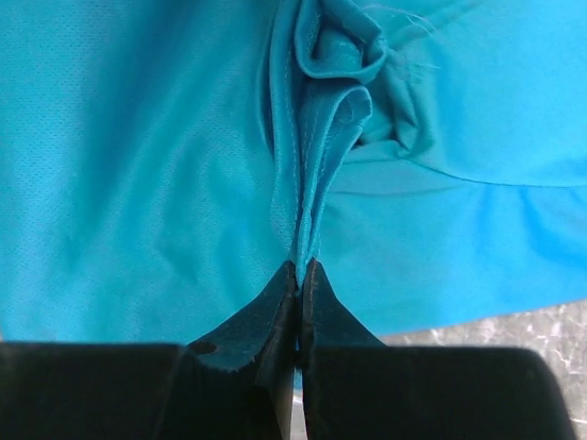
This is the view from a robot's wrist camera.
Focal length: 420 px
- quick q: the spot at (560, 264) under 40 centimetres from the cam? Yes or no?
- yes
